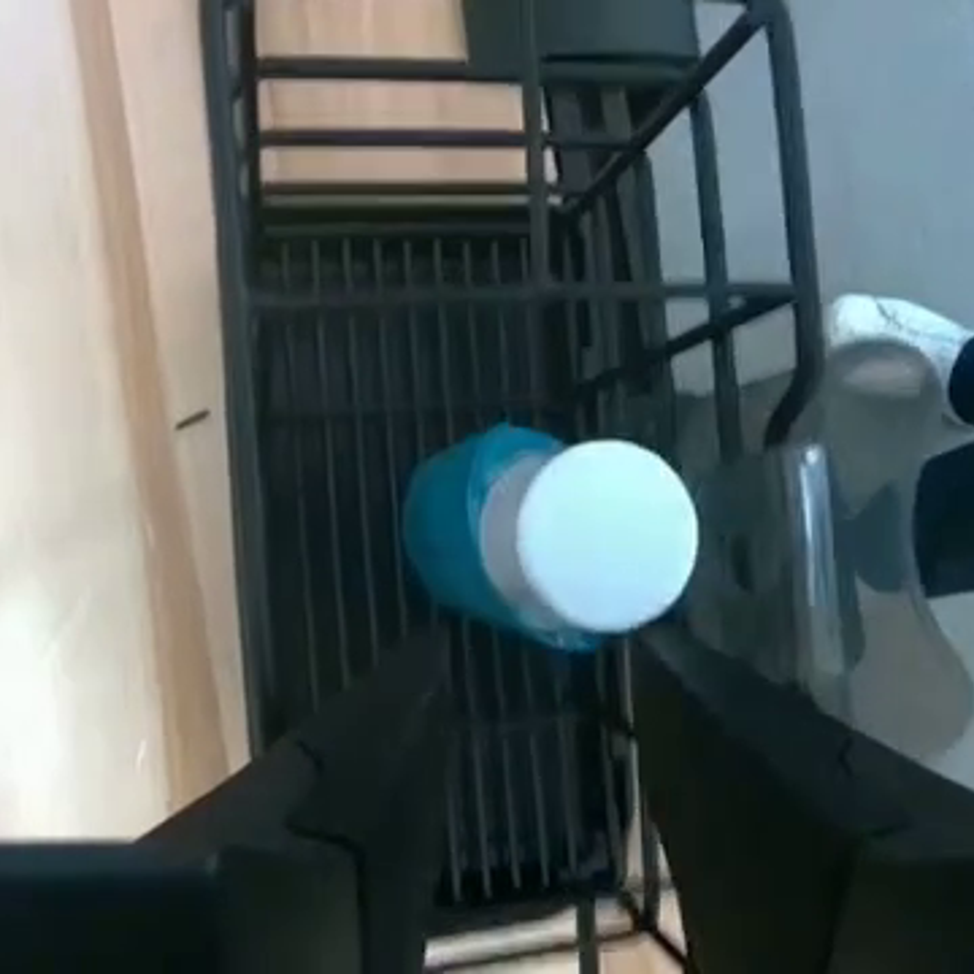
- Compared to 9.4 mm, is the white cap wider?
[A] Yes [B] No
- [A]
